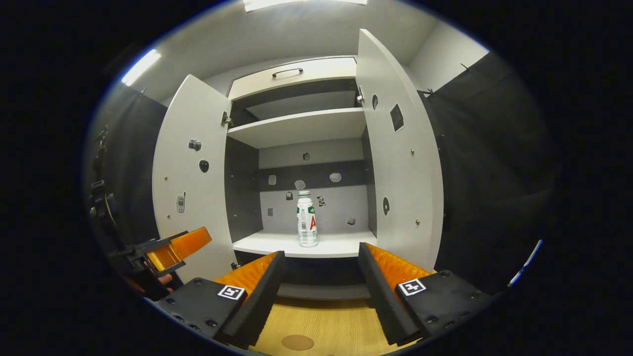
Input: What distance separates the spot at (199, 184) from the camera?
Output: approx. 35.2 centimeters
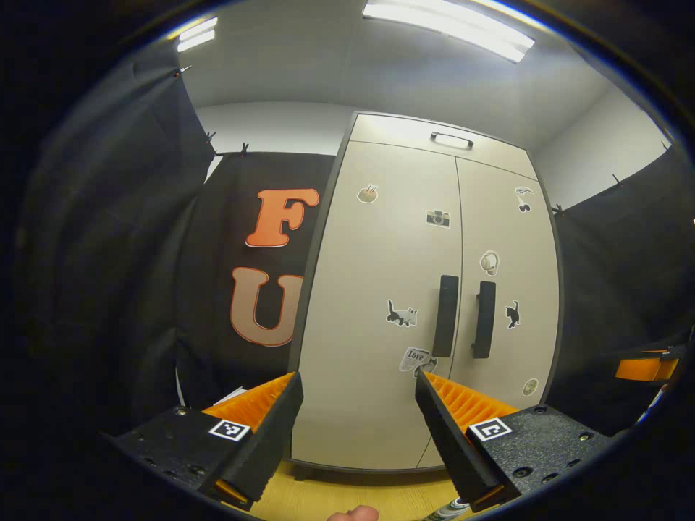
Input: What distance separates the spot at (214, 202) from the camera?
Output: approx. 86.2 centimeters
